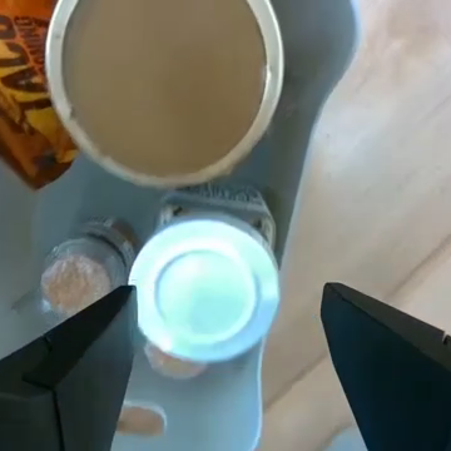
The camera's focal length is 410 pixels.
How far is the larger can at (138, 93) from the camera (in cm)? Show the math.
Real span ≈ 5.7 cm
Opposite edges: (49, 93), (279, 93)
Span in pixels = 279 - 49 = 230 px
Distance = focal length · real span / span in pixels = 410 · 5.7 / 230 = 10.2 cm
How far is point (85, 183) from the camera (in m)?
0.220
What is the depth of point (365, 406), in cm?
8.5
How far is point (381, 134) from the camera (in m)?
0.211
